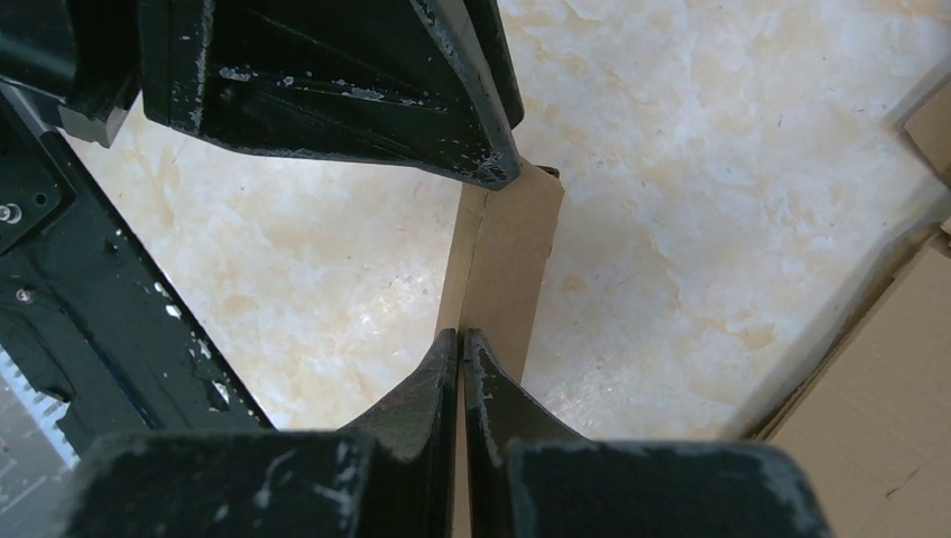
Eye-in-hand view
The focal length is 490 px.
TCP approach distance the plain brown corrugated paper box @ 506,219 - 2.3 centimetres
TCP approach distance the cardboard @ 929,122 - 14.6 centimetres
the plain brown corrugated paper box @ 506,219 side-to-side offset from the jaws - right by 1.3 centimetres
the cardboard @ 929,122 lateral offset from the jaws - right by 24.7 centimetres
